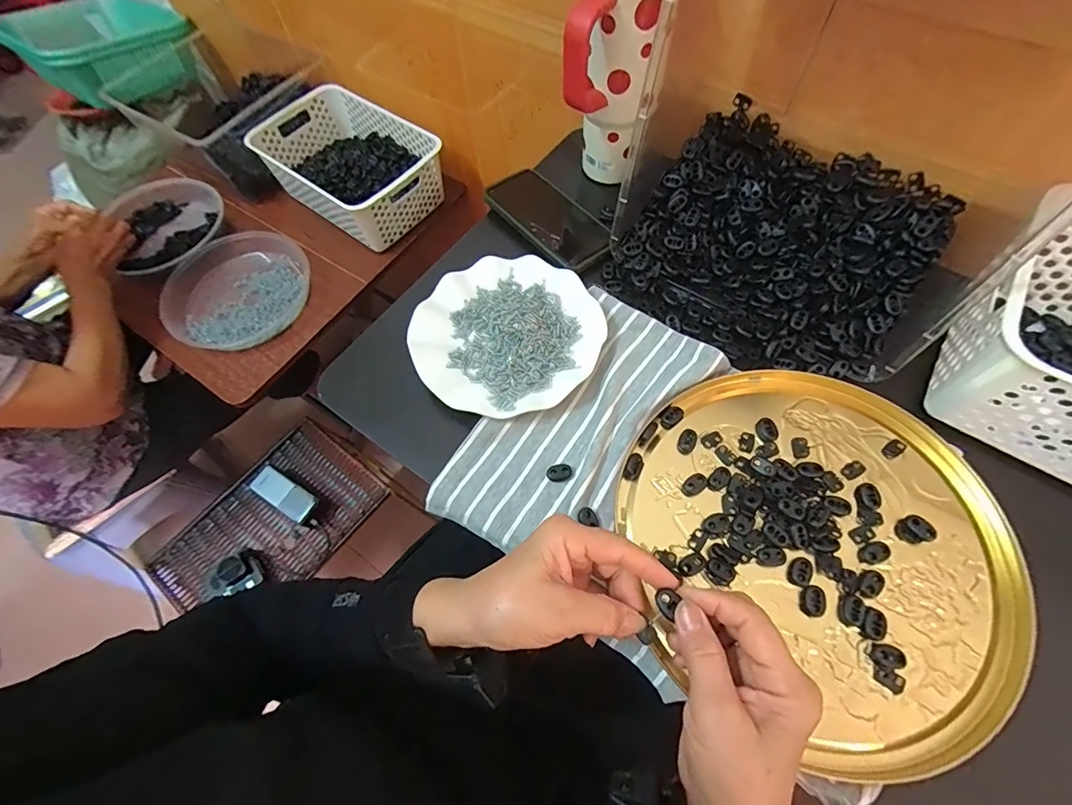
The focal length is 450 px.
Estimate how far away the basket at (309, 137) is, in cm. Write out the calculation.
Endpoints: (281, 110), (434, 211)
Physical size ≈ 33.2 cm
Size in the image = sqrt((434 - 281)^2 + (211 - 110)^2) = 183 px
Distance from the camera = focal length * physical size / size in the image = 450 * 33.2 / 183 = 81.6 cm
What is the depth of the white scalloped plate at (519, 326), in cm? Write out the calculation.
Endpoints: (406, 333), (607, 333)
Physical size ≈ 20.1 cm
Size in the image = 607 - 406 = 201 px
Distance from the camera = focal length * physical size / size in the image = 450 * 20.1 / 201 = 45.0 cm
